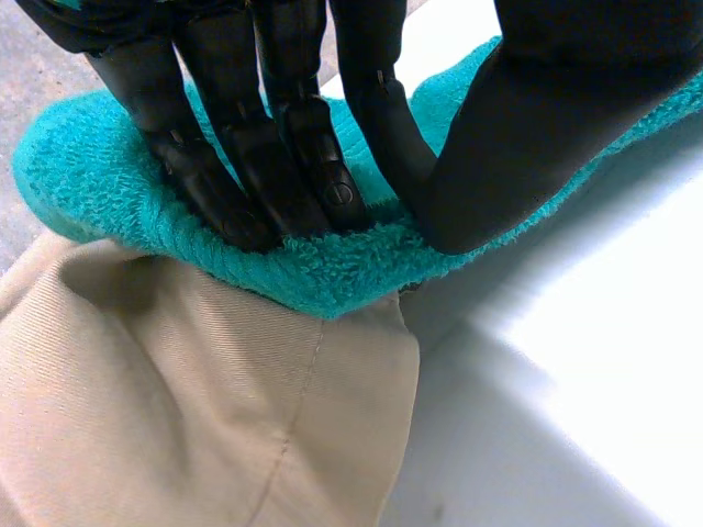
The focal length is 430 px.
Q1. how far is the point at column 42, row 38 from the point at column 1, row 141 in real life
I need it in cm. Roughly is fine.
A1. Estimated: 13 cm.

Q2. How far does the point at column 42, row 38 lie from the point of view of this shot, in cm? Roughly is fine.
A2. Around 50 cm.

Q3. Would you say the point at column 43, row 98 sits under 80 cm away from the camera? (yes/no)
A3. Yes

